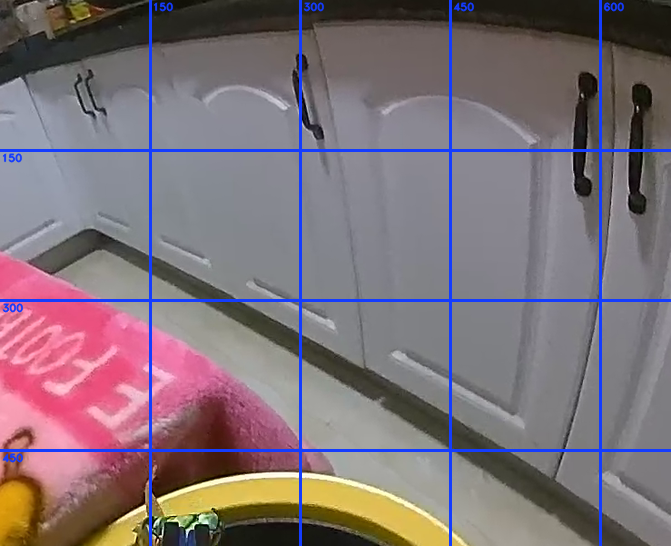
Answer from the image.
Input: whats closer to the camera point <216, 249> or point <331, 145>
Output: Point <331, 145>
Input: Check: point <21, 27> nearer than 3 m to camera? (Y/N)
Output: Y
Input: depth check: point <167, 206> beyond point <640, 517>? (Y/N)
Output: Y
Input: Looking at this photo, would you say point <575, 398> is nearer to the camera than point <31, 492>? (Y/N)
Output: N
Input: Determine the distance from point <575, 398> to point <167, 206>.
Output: 0.98 m
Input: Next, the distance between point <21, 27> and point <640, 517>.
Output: 2.32 m
